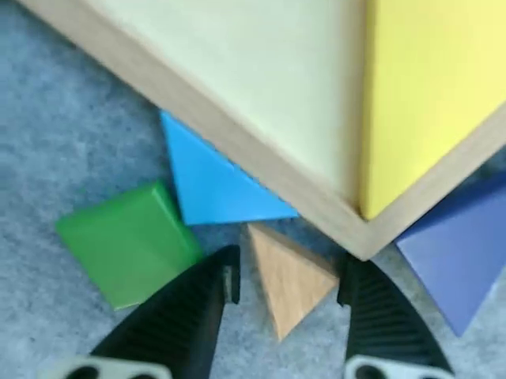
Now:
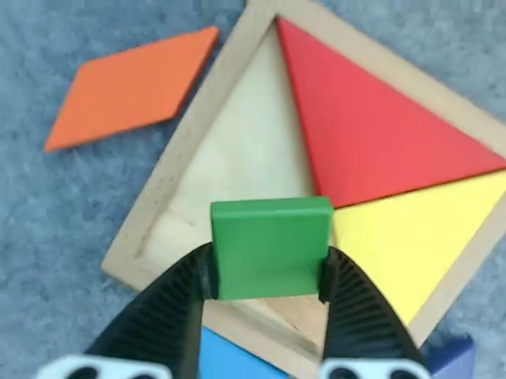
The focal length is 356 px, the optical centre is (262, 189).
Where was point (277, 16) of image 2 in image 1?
out of view
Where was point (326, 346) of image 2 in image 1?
on the gripper
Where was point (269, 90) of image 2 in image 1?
out of view
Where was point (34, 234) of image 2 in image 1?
out of view
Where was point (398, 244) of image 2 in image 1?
out of view
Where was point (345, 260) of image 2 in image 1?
on the gripper
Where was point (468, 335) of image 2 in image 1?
out of view
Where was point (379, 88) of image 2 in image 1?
out of view
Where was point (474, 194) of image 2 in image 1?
out of view
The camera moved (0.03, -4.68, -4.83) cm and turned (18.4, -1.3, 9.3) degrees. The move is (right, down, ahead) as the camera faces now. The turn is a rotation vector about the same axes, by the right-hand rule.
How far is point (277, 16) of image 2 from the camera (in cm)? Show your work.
Same point in image 1: out of view, so can't triangulate
Estimated depth ≈ 12.1 cm
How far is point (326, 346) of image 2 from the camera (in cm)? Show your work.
Same point in image 1: it moves with the camera, so can't triangulate
Estimated depth ≈ 8.2 cm
